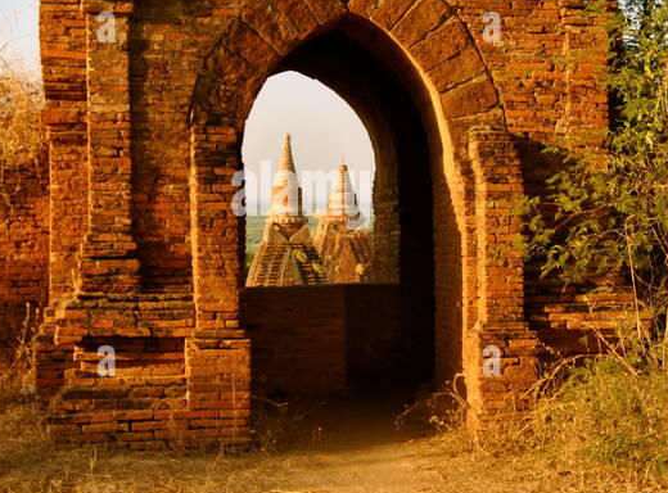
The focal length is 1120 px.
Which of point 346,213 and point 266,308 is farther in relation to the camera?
point 346,213

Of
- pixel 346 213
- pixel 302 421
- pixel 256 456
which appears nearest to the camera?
pixel 256 456

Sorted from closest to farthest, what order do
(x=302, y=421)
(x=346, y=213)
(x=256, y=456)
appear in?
(x=256, y=456), (x=302, y=421), (x=346, y=213)

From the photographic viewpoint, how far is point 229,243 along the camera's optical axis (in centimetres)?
882

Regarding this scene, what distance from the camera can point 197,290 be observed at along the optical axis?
879 centimetres

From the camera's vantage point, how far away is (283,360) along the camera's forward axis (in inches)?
455

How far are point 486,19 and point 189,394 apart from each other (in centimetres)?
386

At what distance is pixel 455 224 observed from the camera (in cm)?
940

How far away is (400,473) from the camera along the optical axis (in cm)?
832

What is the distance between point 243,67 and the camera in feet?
29.6

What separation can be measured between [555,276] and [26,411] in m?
4.69

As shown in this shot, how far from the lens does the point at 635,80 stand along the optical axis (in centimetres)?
870

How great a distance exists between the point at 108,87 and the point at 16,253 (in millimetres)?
2567

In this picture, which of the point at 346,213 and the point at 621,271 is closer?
the point at 621,271

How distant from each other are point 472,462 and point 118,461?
102 inches

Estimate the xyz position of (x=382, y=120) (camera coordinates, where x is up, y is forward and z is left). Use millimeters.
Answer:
(1394, 12400, -526)

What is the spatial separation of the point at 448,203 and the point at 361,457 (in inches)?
89.4

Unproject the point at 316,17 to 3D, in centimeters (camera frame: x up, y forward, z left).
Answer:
(185, 907, 14)

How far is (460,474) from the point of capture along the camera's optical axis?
808 cm

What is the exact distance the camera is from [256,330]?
11521 millimetres

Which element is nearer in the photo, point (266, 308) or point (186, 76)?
point (186, 76)

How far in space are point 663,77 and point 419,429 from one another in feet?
11.9

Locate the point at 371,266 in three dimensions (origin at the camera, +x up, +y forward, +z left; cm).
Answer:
(-23, 1308, -44)
